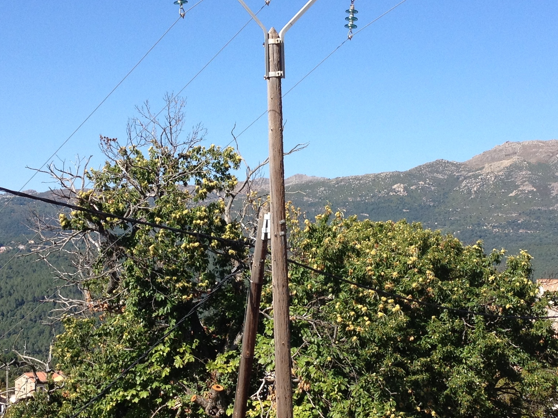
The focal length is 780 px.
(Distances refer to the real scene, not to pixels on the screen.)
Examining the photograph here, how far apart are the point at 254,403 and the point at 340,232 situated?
6.09 meters

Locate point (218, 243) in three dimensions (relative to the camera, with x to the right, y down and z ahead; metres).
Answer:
(-1.18, 0.70, 15.41)

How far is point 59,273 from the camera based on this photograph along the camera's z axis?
17.2 m

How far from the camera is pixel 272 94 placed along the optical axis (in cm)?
827

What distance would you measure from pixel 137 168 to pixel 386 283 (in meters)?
5.80

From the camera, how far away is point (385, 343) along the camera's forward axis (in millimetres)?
15310

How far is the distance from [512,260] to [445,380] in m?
4.06

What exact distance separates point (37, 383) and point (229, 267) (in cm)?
545

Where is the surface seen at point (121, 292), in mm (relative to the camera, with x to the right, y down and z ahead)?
(-3329, 1787, 16515)

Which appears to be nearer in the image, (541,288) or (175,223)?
(175,223)

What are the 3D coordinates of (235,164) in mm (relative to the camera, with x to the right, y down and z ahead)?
(-940, -937, 17074)

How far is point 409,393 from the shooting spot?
15011 mm

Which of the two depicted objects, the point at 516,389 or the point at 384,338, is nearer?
the point at 384,338

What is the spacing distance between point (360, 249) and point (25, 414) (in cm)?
861

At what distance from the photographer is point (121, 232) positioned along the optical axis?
53.0 feet

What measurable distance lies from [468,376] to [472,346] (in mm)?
916

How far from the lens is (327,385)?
14218 mm

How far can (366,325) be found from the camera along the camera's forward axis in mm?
15051

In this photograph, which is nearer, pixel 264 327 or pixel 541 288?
pixel 264 327

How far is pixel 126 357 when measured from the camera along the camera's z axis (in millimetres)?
15255

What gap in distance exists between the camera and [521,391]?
1851 cm
